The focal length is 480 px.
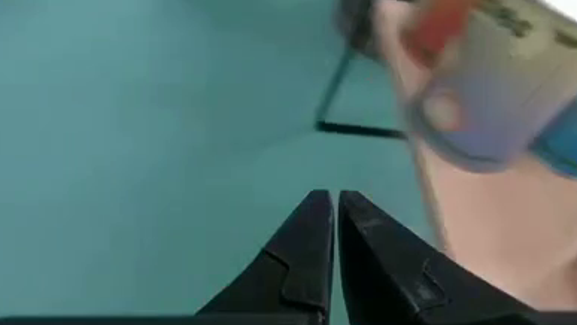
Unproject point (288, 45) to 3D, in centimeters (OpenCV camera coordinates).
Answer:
(0.0, -12.5, 51.2)

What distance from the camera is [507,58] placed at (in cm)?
21.1

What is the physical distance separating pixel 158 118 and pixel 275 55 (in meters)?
0.147

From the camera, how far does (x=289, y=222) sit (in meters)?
0.088

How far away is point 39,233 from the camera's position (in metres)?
0.332

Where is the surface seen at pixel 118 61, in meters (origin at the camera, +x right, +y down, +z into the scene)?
(-0.155, -0.092, 0.440)

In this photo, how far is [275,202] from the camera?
1.291 ft

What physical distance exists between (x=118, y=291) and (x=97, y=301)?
14 millimetres

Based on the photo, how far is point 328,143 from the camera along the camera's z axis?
1.456 feet

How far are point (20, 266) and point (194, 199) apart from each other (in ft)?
0.404

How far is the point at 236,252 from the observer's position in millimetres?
361

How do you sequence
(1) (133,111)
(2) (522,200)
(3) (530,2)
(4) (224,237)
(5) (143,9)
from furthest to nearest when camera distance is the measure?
(5) (143,9) > (1) (133,111) > (4) (224,237) > (2) (522,200) > (3) (530,2)

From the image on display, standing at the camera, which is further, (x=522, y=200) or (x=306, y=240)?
(x=522, y=200)

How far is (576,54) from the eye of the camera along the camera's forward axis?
19.7 cm

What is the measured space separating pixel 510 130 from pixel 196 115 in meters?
0.271

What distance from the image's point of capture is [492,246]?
0.789 ft

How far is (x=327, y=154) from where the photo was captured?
437 millimetres

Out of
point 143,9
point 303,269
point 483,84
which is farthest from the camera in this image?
point 143,9

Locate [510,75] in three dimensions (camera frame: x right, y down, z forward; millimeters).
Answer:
(100, -39, 214)

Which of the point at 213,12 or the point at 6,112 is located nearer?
the point at 6,112

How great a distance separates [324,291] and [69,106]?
386mm

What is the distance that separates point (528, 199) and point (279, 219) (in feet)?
0.614

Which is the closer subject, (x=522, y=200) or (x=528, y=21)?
(x=528, y=21)
